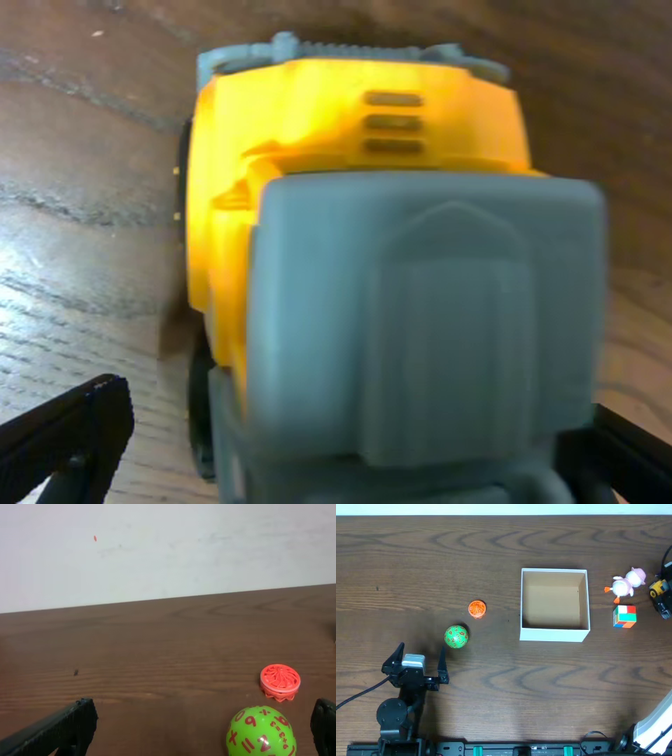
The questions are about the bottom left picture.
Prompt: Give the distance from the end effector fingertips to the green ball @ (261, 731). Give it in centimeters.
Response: Approximately 12.9 cm.

